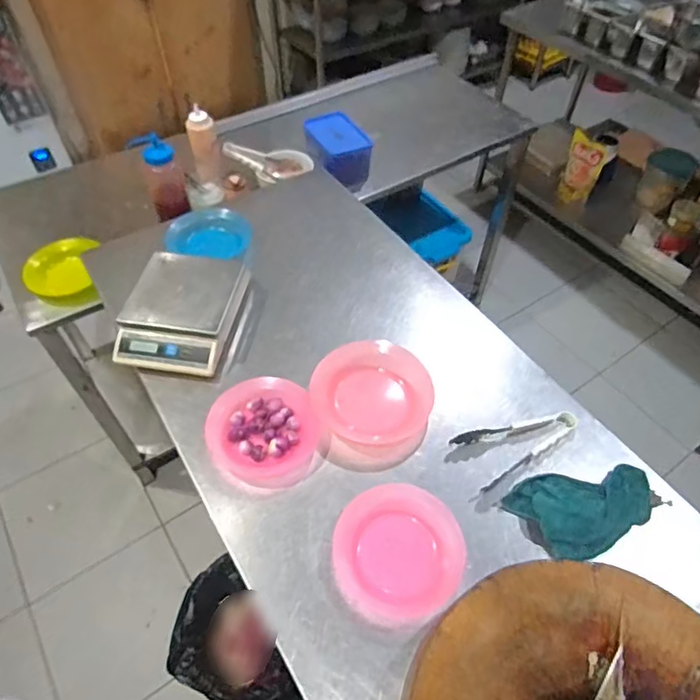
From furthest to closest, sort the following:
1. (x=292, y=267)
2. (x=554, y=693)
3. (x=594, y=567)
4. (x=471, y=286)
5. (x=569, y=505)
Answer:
(x=471, y=286)
(x=292, y=267)
(x=569, y=505)
(x=594, y=567)
(x=554, y=693)

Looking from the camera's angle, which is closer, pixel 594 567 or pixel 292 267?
pixel 594 567

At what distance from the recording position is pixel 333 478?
2.544 ft

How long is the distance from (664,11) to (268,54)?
1.723m

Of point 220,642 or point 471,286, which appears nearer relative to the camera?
point 220,642

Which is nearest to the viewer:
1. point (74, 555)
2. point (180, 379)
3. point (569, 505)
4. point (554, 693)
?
point (554, 693)

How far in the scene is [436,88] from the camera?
62.23 inches

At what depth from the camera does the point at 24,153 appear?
7.583 ft

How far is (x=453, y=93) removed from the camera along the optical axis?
1.582 meters

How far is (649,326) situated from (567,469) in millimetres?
1503

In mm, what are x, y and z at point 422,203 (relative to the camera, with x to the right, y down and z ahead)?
(254, -512, 1826)

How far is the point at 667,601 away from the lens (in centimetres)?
60.3

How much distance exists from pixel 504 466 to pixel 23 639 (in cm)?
137.1

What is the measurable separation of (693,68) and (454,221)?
81.1 centimetres

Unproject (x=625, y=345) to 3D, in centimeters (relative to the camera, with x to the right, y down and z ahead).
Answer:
(101.8, -1.5, 192.8)

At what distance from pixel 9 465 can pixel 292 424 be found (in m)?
1.260

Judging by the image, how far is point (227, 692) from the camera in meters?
1.085

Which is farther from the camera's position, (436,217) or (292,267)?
(436,217)

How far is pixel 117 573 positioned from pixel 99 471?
12.05 inches

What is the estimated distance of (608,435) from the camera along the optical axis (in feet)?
2.631

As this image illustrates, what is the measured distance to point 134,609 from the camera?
4.642ft

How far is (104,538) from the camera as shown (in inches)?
59.79

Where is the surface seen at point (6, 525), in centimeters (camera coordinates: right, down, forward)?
(-100.7, 51.5, 152.7)
